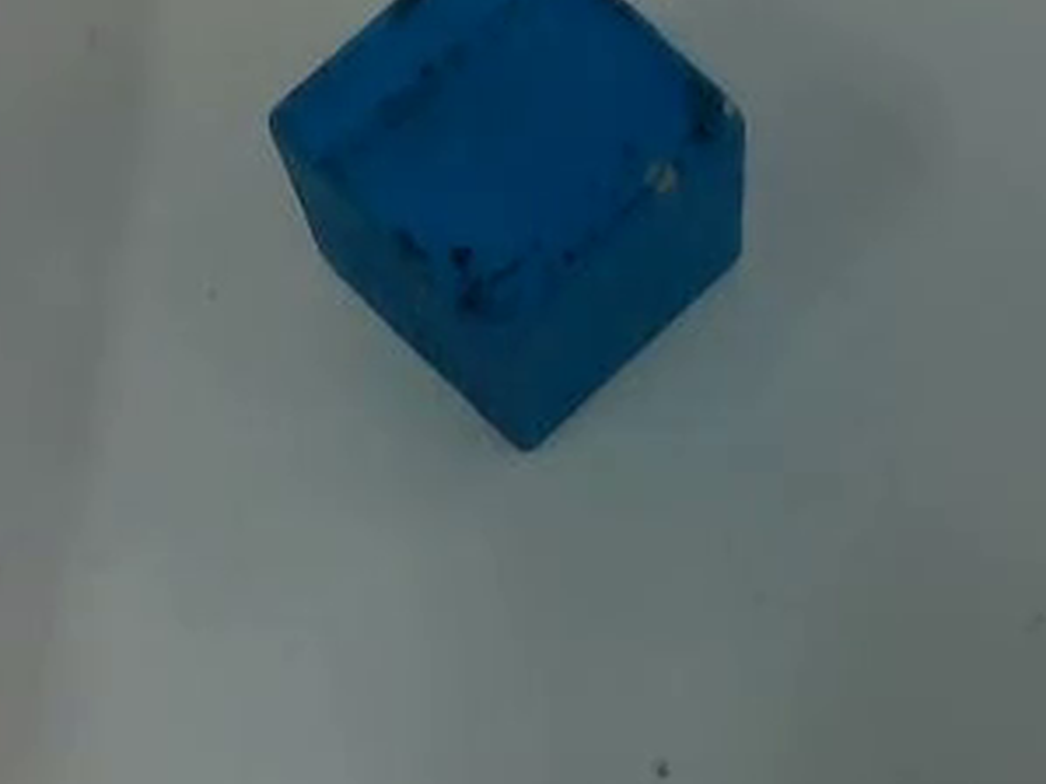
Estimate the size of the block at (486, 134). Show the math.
Actual size ~ 6.5 cm
Endpoints: (377, 16), (664, 327)
Size in pixels = sqrt((664 - 377)**2 + (327 - 16)**2) = 423 px
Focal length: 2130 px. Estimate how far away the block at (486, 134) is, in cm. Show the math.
Depth = focal length * actual size / size in pixels = 2130 * 6.5 / 423 = 32.7 cm
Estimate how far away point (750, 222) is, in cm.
35.5
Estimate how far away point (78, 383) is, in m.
0.351
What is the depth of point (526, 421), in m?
0.335
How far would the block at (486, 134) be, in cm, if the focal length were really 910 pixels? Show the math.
Depth = focal length * actual size / size in pixels = 910 * 6.5 / 423 = 14.0 cm
